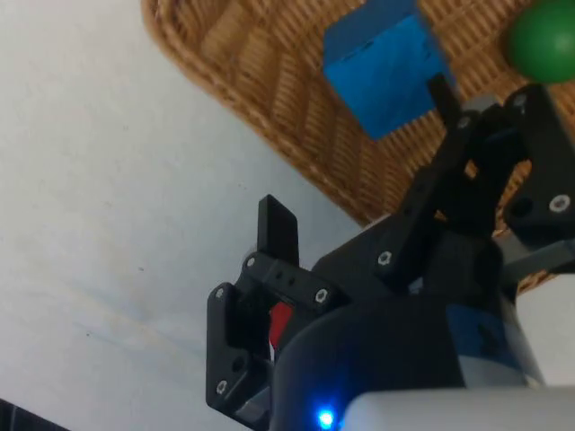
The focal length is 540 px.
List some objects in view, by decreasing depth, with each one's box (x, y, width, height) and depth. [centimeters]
1. wicker basket: [142, 0, 433, 224]; 30.2 cm
2. green ball: [508, 0, 67, 84]; 27.7 cm
3. blue cube: [323, 0, 130, 139]; 26.3 cm

